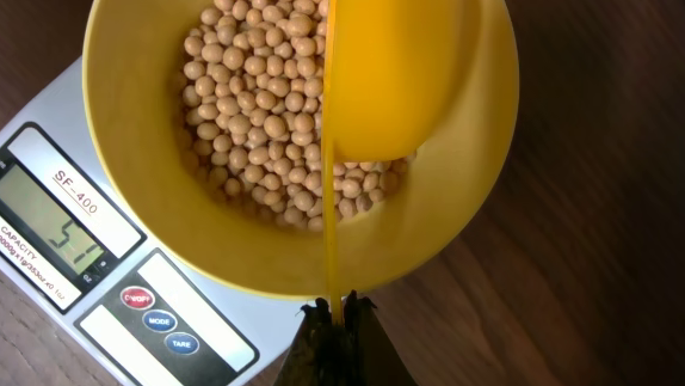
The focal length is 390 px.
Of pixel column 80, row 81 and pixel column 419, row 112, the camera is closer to pixel column 419, row 112.
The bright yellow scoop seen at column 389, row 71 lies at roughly 90 millimetres from the camera.
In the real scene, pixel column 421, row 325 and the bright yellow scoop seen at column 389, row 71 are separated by 154 millimetres, point to point.
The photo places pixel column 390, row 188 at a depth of 147 millimetres.
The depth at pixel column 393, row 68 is 90 millimetres.
